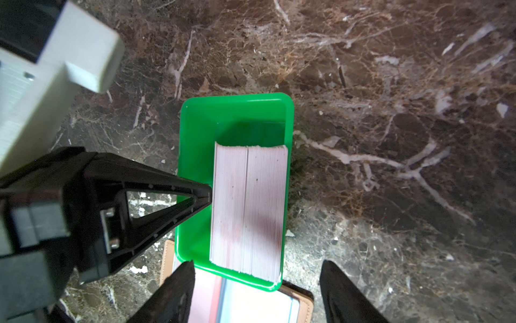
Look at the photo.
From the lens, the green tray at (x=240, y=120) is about 17.0 cm away.
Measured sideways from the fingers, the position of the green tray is 1.5 cm to the left.
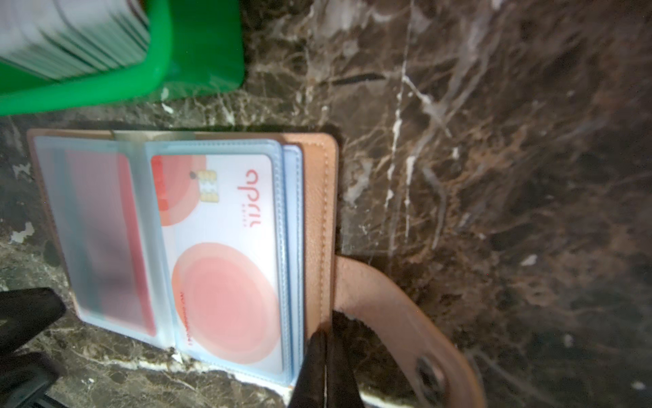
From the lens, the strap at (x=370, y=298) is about 8.3 cm away.
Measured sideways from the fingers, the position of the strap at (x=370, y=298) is 1.7 cm to the right.
